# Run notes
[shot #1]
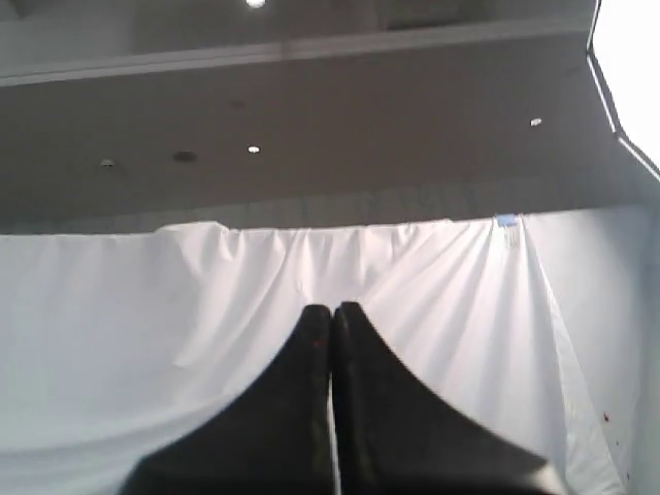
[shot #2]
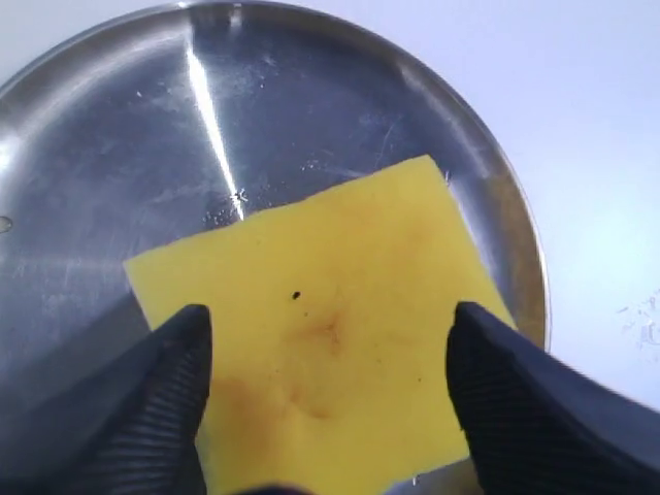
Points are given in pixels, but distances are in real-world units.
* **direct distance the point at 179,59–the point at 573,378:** 0.2 m
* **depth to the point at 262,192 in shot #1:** 2.8 m
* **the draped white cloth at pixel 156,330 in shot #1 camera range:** 1.2 m
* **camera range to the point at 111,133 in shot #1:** 2.2 m
